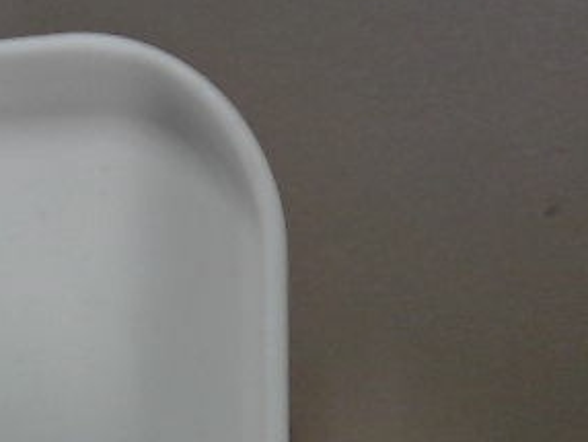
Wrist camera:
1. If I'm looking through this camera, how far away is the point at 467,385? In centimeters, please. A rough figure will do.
Looks like 28 centimetres.
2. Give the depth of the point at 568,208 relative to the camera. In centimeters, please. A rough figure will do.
Looks like 28 centimetres.
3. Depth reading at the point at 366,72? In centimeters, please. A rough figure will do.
The depth is 30 centimetres.
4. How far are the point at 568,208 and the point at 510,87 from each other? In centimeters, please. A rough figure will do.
roughly 4 centimetres
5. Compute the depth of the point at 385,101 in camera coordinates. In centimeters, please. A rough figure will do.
Maybe 30 centimetres.
